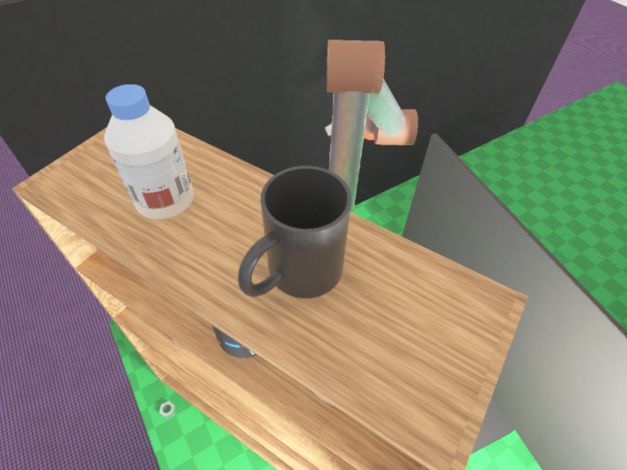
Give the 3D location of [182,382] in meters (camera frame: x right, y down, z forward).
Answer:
(-0.223, 0.251, 0.722)

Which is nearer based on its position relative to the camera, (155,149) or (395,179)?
(155,149)

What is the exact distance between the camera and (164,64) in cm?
88.0

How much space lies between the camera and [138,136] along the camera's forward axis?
337 mm

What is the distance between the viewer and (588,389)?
19.96 inches

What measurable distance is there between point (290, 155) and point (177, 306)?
85.2 centimetres

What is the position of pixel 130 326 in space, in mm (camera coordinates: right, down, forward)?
(-275, 138, 633)

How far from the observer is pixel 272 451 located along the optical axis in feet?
2.163

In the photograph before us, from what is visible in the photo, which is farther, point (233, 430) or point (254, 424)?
point (233, 430)

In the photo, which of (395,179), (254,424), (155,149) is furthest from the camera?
(395,179)

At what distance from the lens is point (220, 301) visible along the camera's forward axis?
0.351 m

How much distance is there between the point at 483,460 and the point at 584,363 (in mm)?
394

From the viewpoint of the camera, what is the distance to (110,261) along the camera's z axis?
539 millimetres

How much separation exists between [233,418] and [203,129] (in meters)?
0.683

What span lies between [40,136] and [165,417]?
61.4 cm

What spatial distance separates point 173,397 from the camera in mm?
849

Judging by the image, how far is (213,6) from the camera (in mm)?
851
